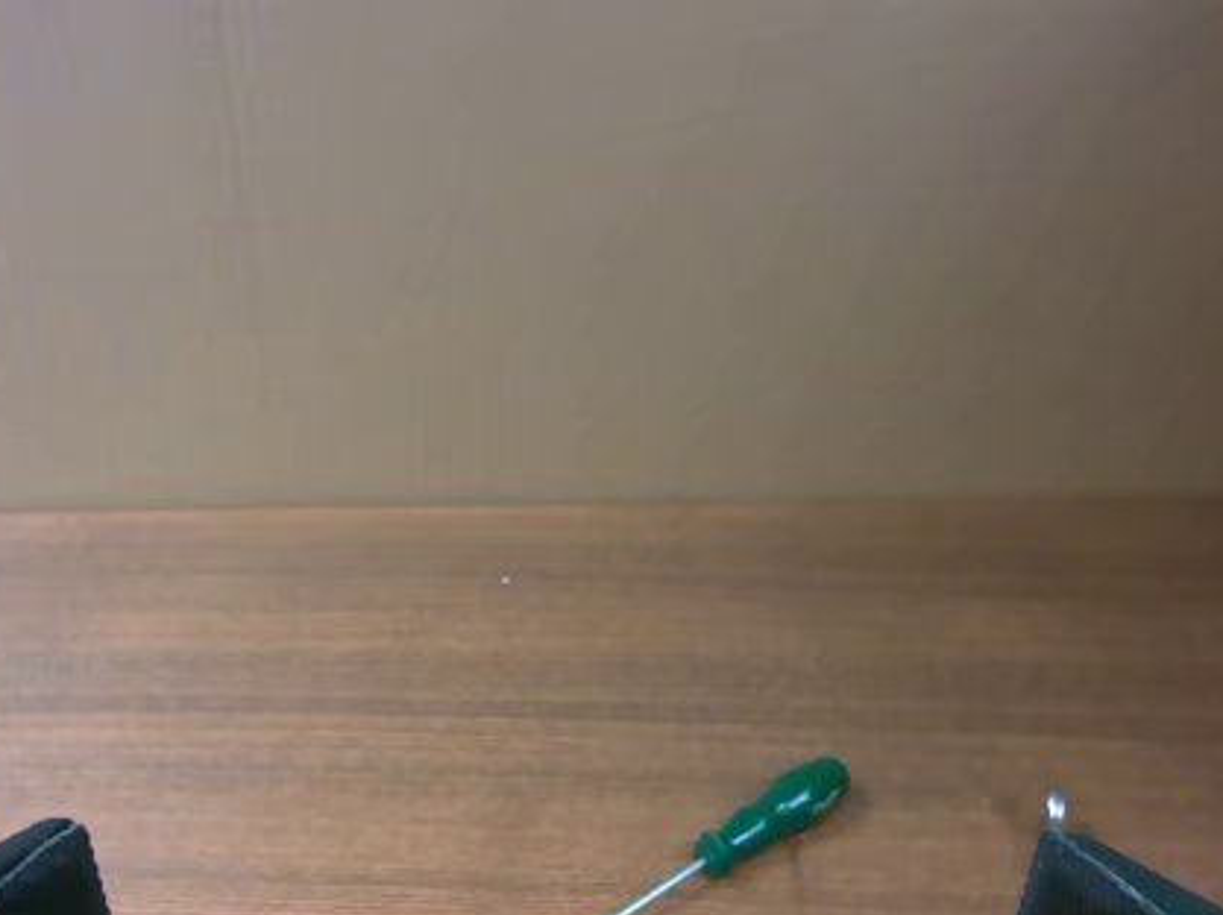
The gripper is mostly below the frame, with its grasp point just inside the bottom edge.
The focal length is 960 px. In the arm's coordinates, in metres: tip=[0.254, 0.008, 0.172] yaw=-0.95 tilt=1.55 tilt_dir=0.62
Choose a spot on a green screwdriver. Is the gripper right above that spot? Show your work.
Green screwdriver: at (799, 802)
Where the gripper would land: below the image
Offset right in the image: about 0.081 m
Offset up in the image: about 0.205 m
Image right, in the arm's axes = (cos(yaw), sin(yaw)) = (cos(-0.95), sin(-0.95)) = (0.582, -0.813)
Image up, in the arm's axes = (-sin(yaw), cos(yaw)) = (0.813, 0.582)
Move = offset right * image right + offset up * image up = 0.081 * (0.582, -0.813) + 0.205 * (0.813, 0.582) = (0.214, 0.053) m
Goal = tip + move = (0.254, 0.008) + (0.214, 0.053) = (0.468, 0.061) m
Length of the move = sqrt(0.214^2 + 0.053^2) = 0.220 m
Lined up (within 0.02 m)? 0.220 >= 0.02, so no
